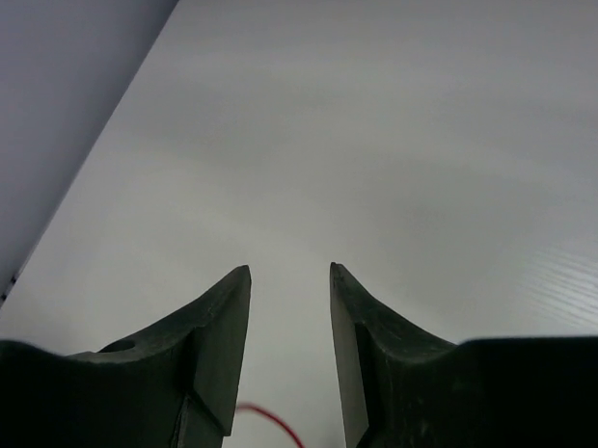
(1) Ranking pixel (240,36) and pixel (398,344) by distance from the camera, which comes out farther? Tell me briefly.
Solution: Pixel (240,36) is further.
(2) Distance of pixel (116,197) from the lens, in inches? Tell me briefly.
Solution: It's about 20.3in away.
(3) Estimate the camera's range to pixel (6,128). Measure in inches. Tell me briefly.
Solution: That's 22.9in.
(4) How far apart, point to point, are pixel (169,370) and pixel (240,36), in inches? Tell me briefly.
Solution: 20.4in or so.
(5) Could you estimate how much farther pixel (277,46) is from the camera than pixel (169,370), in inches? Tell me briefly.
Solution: Estimated 15.4in.
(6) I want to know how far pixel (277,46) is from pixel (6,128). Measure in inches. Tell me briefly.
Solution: Straight line: 17.5in.
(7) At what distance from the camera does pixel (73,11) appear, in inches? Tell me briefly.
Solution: Depth: 23.3in.
